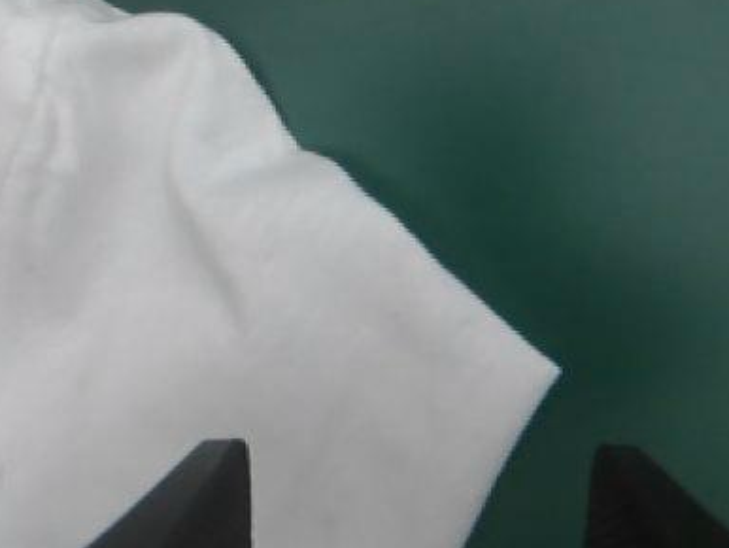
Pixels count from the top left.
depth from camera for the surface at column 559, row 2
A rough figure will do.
approximately 163 mm

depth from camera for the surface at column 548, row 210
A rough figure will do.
approximately 168 mm

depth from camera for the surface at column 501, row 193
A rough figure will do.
approximately 169 mm

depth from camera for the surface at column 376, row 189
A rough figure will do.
approximately 172 mm

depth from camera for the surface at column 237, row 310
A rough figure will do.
approximately 176 mm

